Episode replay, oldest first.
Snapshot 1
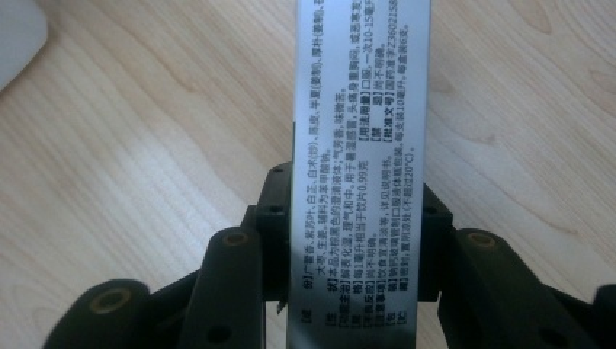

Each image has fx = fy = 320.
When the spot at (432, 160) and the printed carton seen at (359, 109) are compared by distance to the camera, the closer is the printed carton seen at (359, 109).
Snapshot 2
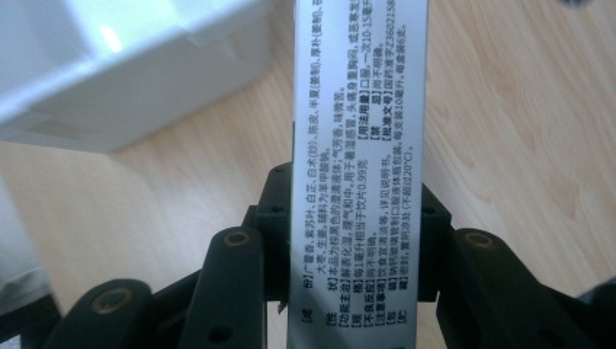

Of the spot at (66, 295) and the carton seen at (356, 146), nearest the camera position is the carton seen at (356, 146).
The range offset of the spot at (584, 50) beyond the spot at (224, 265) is 22cm.
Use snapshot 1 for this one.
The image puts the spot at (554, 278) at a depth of 16cm.
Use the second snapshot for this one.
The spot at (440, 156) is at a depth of 27cm.
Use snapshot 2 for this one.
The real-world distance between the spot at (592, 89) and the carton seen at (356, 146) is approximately 33cm.
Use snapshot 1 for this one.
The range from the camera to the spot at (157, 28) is 15cm.
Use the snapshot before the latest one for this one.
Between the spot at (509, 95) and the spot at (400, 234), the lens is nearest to the spot at (400, 234).
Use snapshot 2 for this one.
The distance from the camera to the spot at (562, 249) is 27cm.
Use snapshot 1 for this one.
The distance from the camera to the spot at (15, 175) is 15cm.
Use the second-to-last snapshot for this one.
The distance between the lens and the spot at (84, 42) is 15cm.
